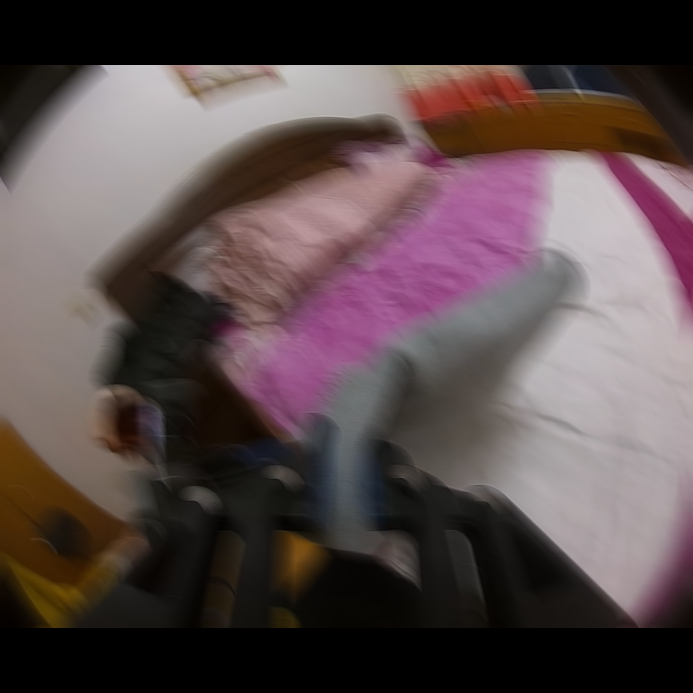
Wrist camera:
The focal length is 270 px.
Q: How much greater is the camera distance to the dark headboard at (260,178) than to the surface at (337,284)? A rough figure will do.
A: 441 mm
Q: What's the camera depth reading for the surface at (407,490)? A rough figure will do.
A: 71 mm
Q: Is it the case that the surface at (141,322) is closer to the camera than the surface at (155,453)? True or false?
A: False
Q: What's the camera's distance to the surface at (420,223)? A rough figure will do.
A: 695 mm
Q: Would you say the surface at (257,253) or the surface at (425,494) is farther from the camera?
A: The surface at (257,253)
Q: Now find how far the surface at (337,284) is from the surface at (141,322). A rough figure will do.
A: 724 mm
